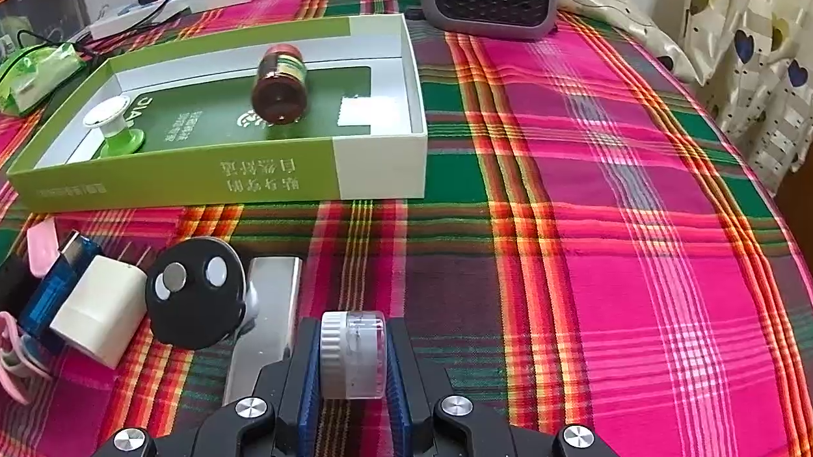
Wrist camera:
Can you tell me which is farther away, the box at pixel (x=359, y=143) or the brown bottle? The brown bottle.
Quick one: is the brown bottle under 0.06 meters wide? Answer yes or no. Yes.
